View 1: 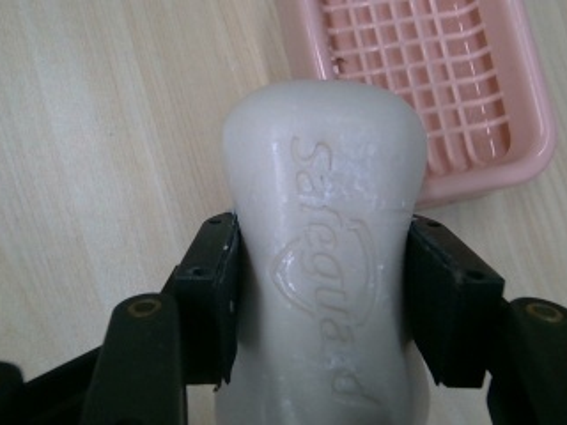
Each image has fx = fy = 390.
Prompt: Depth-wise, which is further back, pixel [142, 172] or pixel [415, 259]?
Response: Pixel [142, 172].

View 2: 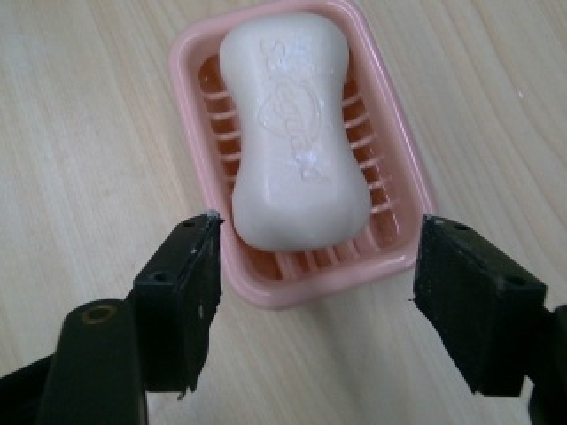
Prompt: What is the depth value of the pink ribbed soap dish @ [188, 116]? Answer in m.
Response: 0.152 m.

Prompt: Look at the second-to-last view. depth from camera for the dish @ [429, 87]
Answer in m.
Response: 0.158 m.

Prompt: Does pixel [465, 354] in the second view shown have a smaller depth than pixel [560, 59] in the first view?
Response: Yep.

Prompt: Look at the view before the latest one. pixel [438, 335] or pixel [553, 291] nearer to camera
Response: Pixel [438, 335].

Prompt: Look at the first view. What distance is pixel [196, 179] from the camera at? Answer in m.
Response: 0.161 m.

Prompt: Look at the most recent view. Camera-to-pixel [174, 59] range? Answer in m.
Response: 0.156 m.

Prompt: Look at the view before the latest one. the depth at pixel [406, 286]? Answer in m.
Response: 0.079 m.

